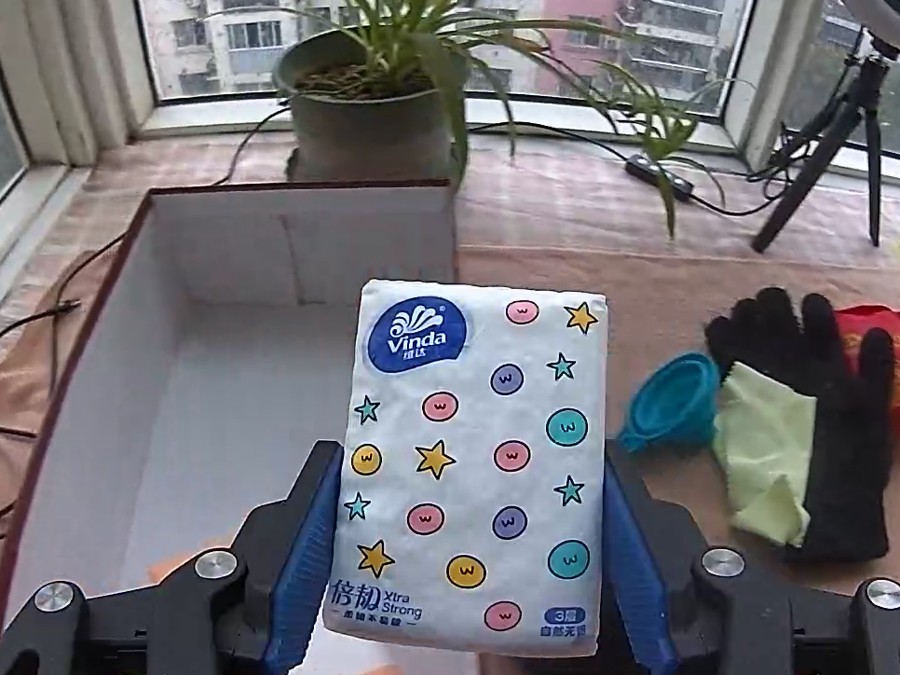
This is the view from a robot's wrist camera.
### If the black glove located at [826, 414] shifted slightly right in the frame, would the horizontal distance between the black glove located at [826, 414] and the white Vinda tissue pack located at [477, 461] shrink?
no

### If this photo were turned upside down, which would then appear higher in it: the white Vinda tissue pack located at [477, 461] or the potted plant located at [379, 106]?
the white Vinda tissue pack

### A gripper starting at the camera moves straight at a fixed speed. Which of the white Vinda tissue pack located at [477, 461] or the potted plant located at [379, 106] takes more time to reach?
the potted plant

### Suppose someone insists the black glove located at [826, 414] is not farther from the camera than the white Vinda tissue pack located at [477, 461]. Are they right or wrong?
wrong

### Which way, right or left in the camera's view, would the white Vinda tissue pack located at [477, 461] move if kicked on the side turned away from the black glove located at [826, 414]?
right

